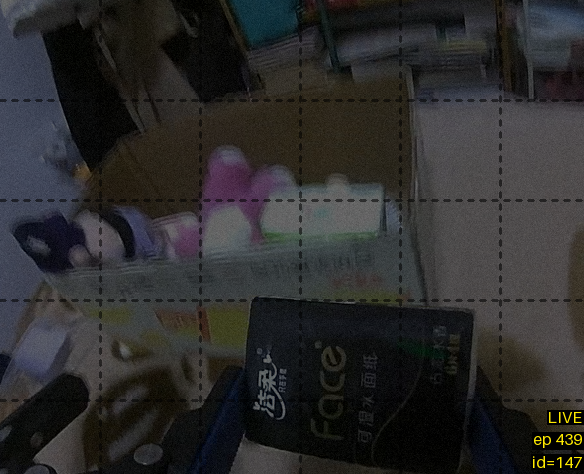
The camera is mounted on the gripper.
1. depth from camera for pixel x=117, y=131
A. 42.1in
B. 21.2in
A. 42.1in
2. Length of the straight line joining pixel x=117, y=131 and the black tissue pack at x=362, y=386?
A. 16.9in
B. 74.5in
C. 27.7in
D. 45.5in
D. 45.5in
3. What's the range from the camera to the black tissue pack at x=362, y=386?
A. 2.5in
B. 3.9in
B. 3.9in
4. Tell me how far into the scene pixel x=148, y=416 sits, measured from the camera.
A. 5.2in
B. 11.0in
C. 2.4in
B. 11.0in
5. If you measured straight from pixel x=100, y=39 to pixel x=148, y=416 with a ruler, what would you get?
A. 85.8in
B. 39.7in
B. 39.7in
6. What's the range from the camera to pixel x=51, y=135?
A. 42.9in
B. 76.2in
A. 42.9in
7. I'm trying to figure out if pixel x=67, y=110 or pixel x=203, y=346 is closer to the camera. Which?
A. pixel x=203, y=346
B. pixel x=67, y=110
A. pixel x=203, y=346
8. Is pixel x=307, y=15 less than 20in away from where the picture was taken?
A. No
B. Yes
A. No
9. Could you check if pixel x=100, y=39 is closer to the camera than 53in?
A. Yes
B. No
A. Yes
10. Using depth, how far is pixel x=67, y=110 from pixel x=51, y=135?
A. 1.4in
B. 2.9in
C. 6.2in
C. 6.2in
